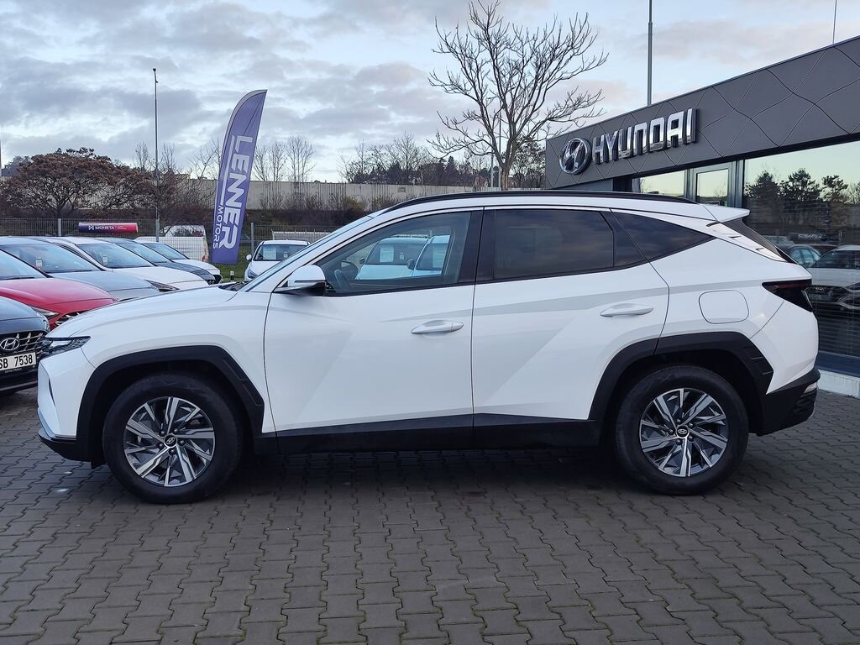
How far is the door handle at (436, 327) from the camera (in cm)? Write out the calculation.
Opposite edges: (412, 329), (463, 326)
Actual size ≈ 25.6 cm
Size in the image = sqrt((463 - 412)^2 + (329 - 326)^2) = 51 px
Focal length ≈ 570 px
Depth = focal length * actual size / size in the image = 570 * 25.6 / 51 = 286.1 cm
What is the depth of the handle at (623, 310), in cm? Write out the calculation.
Opposite edges: (601, 311), (653, 309)
Actual size ≈ 26.8 cm
Size in the image = sqrt((653 - 601)^2 + (311 - 309)^2) = 52 px
Depth = focal length * actual size / size in the image = 570 * 26.8 / 52 = 293.8 cm
